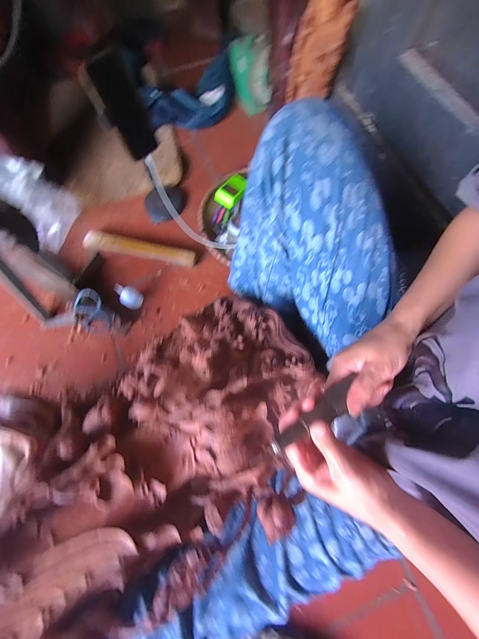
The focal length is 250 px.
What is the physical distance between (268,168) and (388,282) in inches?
8.66

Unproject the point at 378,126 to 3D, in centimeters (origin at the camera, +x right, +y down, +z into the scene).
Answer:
(32.4, -45.1, 58.5)

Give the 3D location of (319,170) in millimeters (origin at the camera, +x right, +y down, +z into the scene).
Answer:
(96, -177, 299)

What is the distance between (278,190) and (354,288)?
0.167m

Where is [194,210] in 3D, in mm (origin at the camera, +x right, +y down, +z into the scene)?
(-139, -332, 766)

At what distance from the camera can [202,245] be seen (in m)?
0.645

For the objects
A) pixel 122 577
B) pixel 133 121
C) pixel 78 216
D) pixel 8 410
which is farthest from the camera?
pixel 78 216

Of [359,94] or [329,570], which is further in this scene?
[359,94]

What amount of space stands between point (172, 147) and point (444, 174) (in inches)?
27.71

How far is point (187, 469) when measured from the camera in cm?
34.3

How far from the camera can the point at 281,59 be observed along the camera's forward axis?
0.604 m

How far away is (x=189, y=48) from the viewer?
35.46 inches

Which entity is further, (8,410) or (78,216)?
(78,216)

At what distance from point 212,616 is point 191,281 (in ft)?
1.998

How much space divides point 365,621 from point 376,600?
0.041 meters

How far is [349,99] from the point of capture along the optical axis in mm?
615

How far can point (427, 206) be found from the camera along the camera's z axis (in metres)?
0.537

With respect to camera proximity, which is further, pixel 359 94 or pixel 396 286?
pixel 359 94

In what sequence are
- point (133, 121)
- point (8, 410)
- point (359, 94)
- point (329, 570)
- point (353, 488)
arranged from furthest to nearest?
point (359, 94), point (133, 121), point (8, 410), point (329, 570), point (353, 488)

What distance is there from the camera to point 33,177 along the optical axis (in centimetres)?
62.9

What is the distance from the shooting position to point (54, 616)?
0.274 metres

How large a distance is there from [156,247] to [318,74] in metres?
0.537

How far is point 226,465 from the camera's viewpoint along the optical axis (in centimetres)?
34.9
